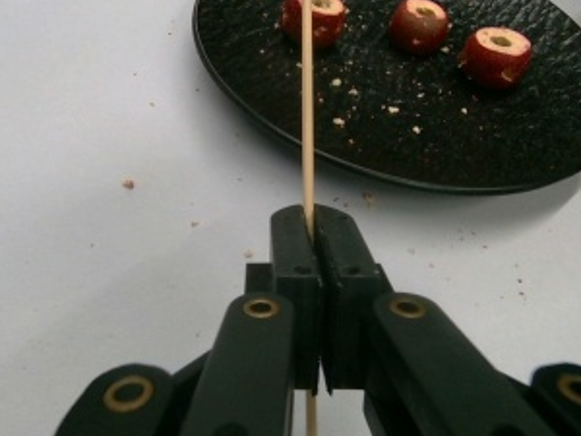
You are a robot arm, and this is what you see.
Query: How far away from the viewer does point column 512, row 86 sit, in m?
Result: 0.22 m
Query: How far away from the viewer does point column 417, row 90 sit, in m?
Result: 0.21 m
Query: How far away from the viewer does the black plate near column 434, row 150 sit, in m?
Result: 0.18 m
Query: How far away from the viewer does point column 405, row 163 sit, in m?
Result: 0.17 m
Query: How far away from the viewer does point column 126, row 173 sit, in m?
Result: 0.17 m
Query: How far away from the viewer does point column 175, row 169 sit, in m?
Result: 0.17 m
